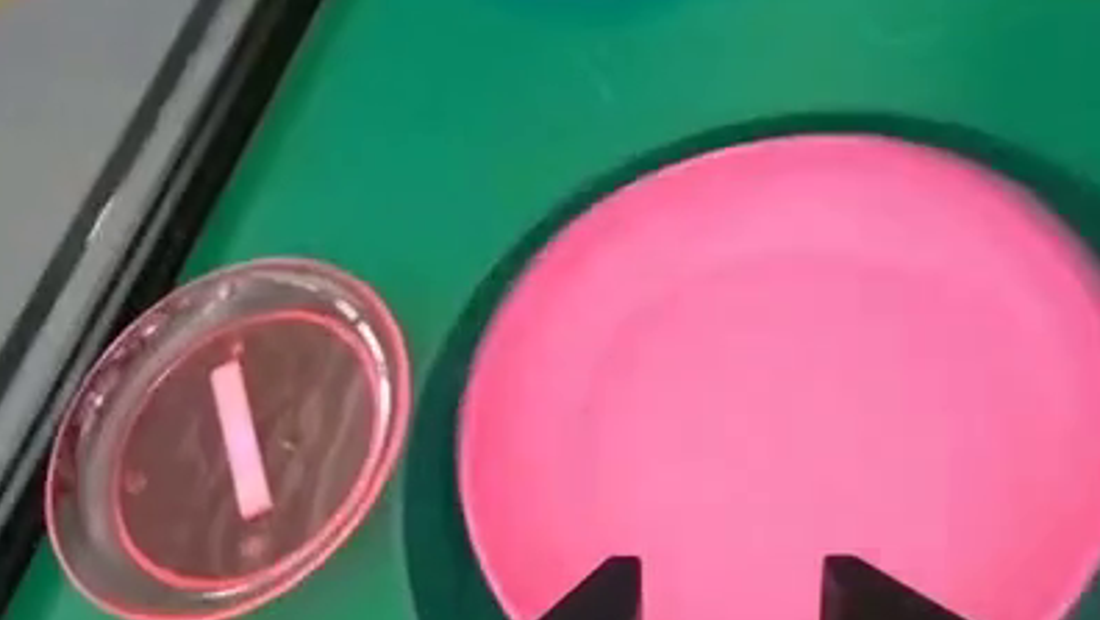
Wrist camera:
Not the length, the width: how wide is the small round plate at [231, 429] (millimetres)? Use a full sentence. The span of the small round plate at [231, 429] from edge to edge is 160 millimeters.
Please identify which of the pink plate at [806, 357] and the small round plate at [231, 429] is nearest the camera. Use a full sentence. From the camera's viewpoint, the closer of the pink plate at [806, 357] and the small round plate at [231, 429] is the pink plate.
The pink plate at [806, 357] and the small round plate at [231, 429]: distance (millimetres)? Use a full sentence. The pink plate at [806, 357] and the small round plate at [231, 429] sit about 234 millimeters from each other.
